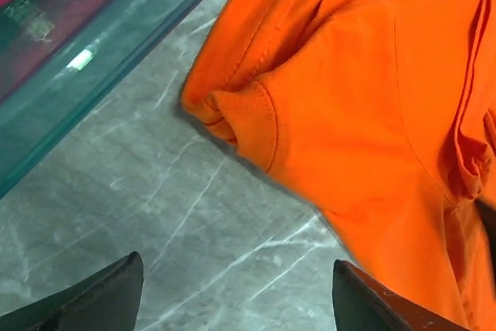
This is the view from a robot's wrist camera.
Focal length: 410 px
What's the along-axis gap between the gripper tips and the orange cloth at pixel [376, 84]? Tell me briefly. Still 13.3cm.
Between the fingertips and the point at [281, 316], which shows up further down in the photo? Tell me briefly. The point at [281, 316] is further down in the photo.
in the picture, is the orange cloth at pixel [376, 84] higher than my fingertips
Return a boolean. True.
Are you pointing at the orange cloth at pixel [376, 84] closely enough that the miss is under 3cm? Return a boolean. False
